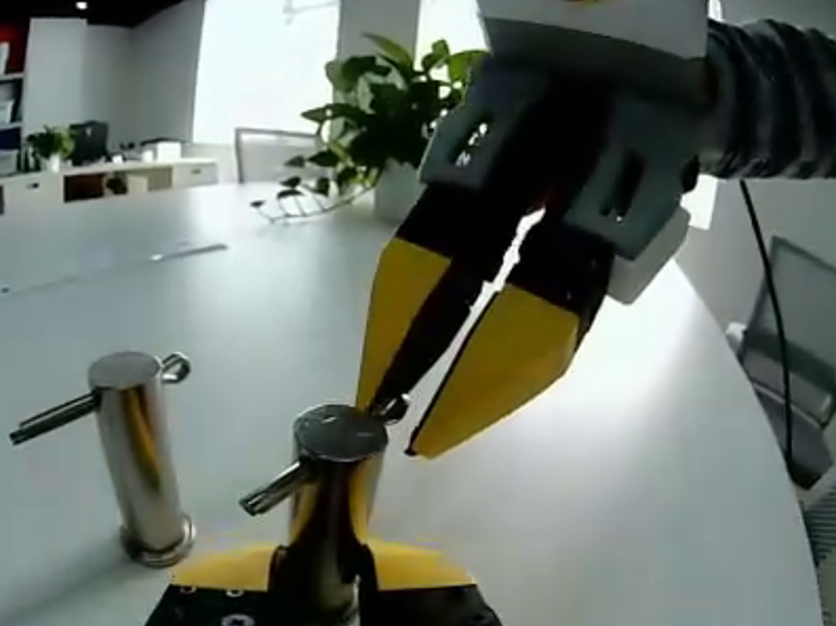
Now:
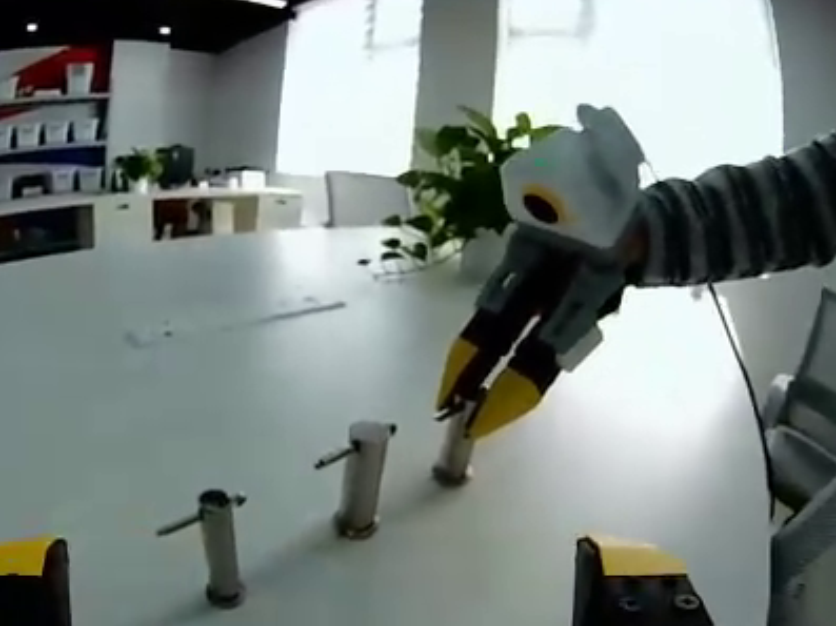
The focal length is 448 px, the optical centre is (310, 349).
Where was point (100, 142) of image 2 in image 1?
[15, 124]
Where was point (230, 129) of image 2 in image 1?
[147, 103]
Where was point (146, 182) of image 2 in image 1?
[58, 159]
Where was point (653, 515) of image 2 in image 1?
[654, 490]
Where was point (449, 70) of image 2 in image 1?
[369, 29]
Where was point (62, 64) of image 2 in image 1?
out of view
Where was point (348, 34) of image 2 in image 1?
out of view
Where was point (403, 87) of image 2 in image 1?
[321, 49]
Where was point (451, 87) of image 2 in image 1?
[371, 46]
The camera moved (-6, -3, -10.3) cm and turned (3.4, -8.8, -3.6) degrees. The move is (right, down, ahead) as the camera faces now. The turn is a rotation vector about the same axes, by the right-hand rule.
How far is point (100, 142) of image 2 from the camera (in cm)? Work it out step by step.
Same point in image 1: (15, 124)
Lens distortion: too large to triangulate
Estimated depth: about 424.6 cm
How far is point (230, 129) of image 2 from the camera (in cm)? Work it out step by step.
Same point in image 1: (147, 103)
Lens distortion: too large to triangulate
Estimated depth: about 497.2 cm
